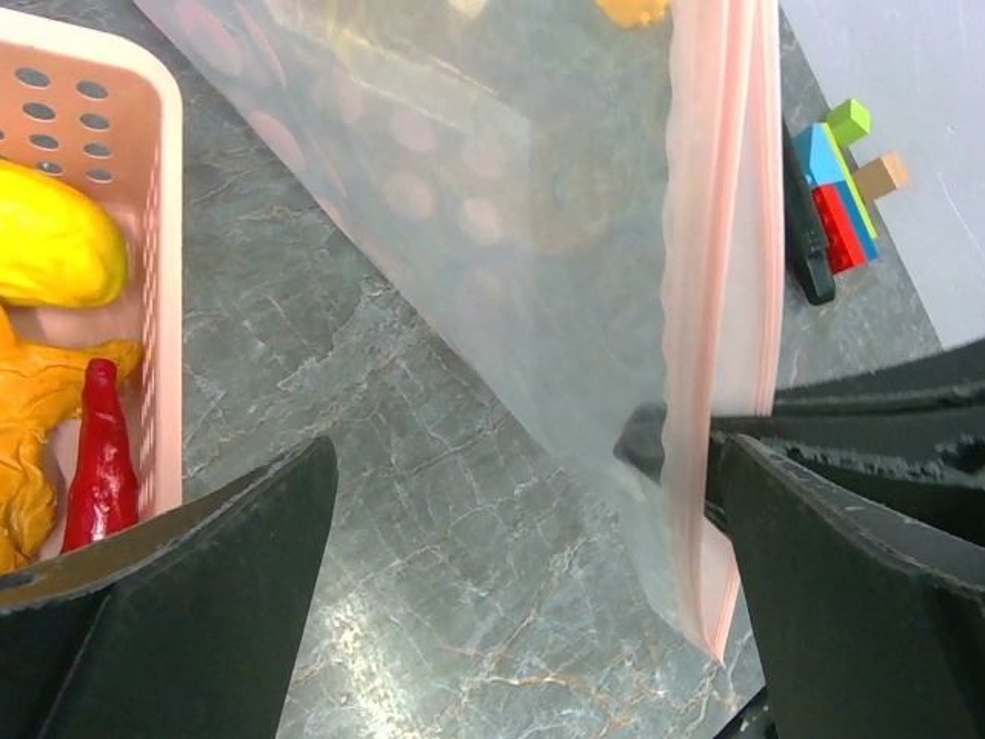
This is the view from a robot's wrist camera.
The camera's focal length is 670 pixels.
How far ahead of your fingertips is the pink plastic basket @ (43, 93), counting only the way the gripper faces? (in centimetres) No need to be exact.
11cm
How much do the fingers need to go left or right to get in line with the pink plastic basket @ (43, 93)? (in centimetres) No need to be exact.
Left 15cm
